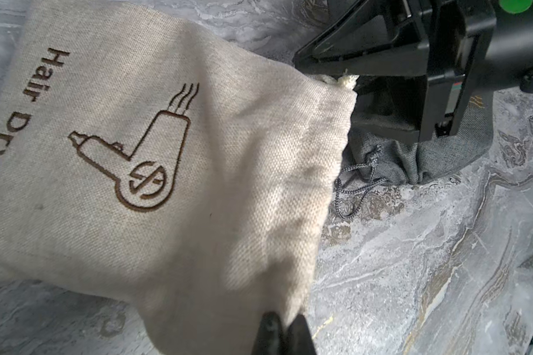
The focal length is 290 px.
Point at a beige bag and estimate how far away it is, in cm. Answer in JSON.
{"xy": [159, 161], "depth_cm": 17.5}
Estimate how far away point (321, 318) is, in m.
0.229
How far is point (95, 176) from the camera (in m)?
0.172
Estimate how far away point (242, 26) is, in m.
0.304
